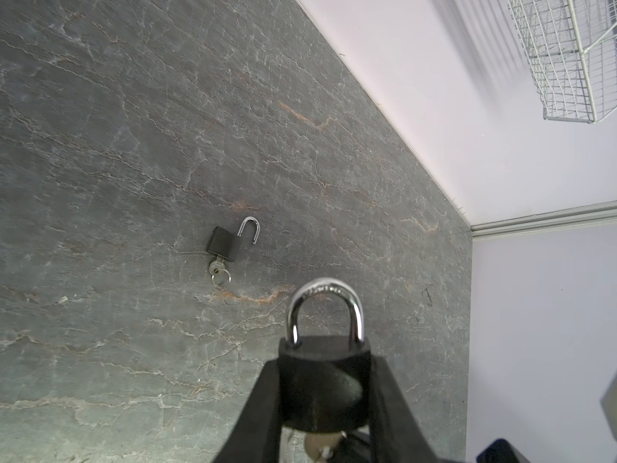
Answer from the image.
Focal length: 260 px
What depth would a depth sensor at the camera report for the spot at x=540, y=372 in cm? Number only.
=> 57.1
Work out which of the spot at x=46, y=100 and the spot at x=179, y=98 is closer to the camera.
=> spot at x=46, y=100
how far away is the spot at x=183, y=93 from the camera in this shot
Report lengths in cm. Number only.
=> 30.2
So how far away from us is the spot at x=440, y=195 in this picture in cm? Number only.
=> 69.0
Guess how far the spot at x=562, y=245 is from the lens. Report lengths in cm. Number only.
=> 65.5
For the log: distance between the spot at x=411, y=349 and the spot at x=562, y=245 in cm? Number only.
=> 52.2
